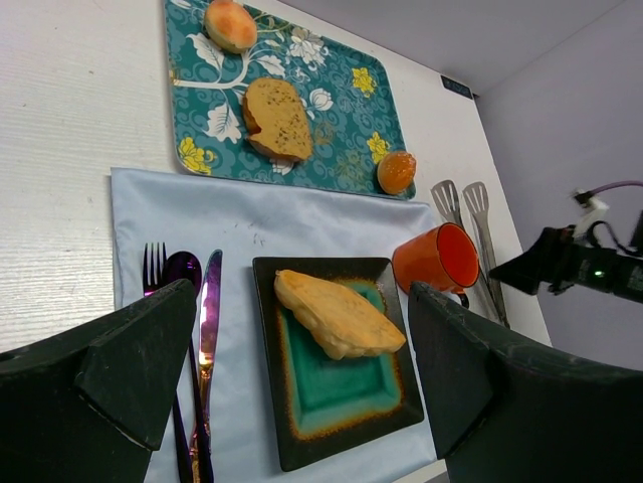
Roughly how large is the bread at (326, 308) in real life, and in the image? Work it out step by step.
True size ~ 12.9 cm
Edge pixels: (286, 271), (376, 354)
Size in pixels = sqrt((376 - 286)**2 + (354 - 271)**2) = 122 px
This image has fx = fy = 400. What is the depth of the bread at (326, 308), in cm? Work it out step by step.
Depth = focal length * true size / size in pixels = 400 * 12.9 / 122 = 42.3 cm
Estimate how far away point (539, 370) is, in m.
0.066
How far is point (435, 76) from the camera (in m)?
0.815
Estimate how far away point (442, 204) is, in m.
0.684
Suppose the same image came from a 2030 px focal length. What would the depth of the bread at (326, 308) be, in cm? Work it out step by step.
Depth = focal length * true size / size in pixels = 2030 * 12.9 / 122 = 214.6 cm
